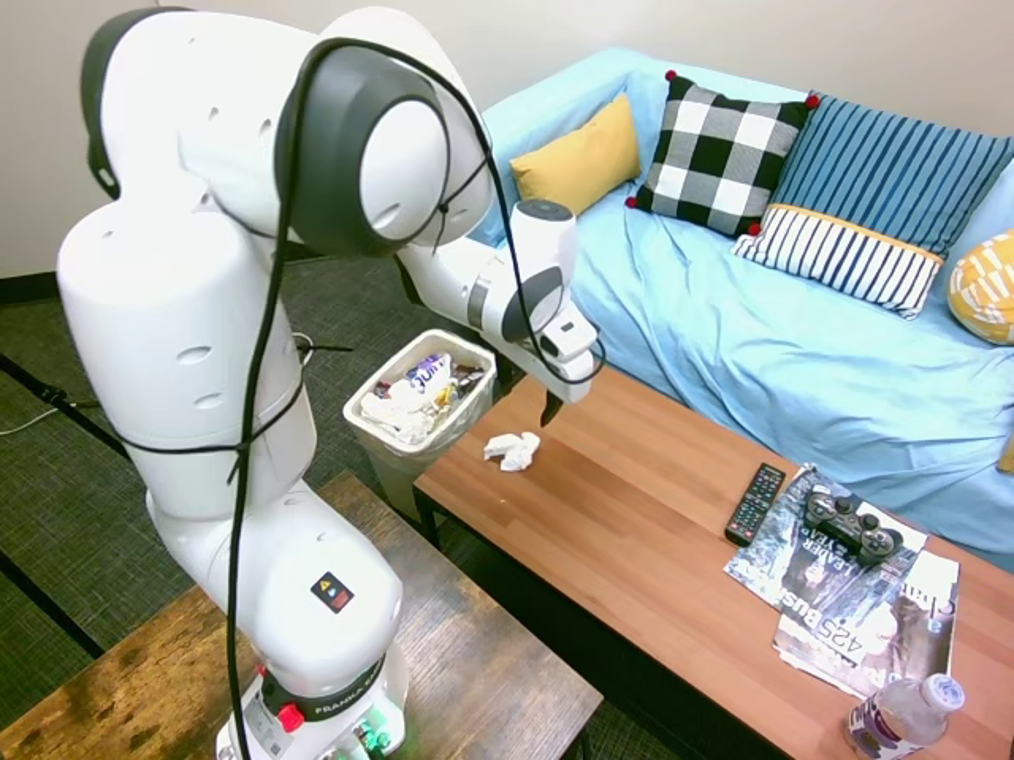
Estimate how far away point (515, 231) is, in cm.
72.3
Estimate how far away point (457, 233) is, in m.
0.52
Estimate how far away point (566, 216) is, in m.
0.73
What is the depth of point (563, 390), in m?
0.85
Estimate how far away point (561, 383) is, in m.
0.85
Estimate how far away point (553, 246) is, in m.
0.73
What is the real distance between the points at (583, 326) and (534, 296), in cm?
14.6
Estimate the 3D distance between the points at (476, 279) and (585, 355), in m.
0.20
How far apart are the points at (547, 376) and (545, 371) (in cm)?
0.7
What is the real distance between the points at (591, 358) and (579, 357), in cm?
2.1
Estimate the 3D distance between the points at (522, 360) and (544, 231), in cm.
23.2
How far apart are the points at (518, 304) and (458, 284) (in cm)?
7.6
